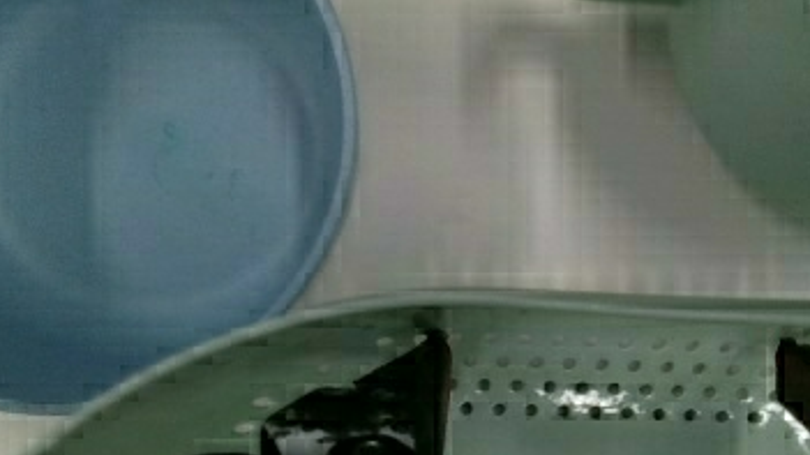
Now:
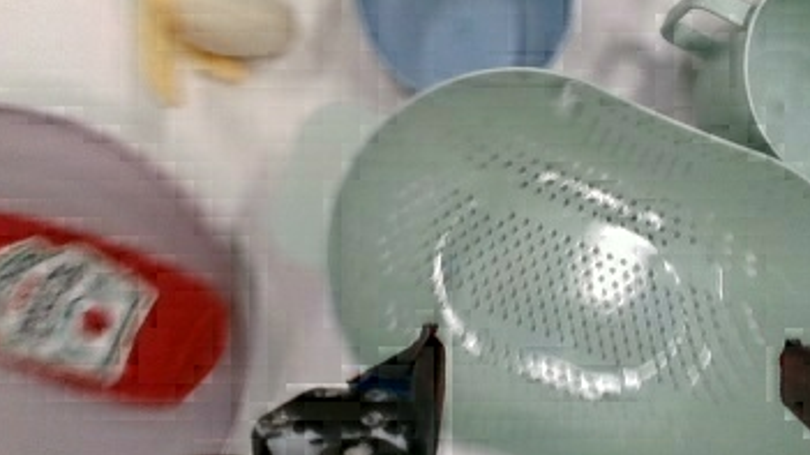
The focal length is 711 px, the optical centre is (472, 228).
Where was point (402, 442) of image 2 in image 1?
on the gripper
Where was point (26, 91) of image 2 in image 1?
out of view
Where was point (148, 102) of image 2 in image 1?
out of view
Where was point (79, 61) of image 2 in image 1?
out of view
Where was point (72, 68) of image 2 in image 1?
out of view
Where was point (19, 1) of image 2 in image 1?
out of view
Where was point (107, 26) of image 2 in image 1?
out of view
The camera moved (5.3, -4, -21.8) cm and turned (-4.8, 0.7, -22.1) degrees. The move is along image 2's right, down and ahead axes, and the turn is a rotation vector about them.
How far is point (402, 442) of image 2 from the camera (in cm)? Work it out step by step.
Match in image 1: it moves with the camera, so can't triangulate
Depth ≈ 10.7 cm
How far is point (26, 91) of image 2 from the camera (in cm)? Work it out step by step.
Match in image 1: out of view, so can't triangulate
Depth ≈ 41.6 cm
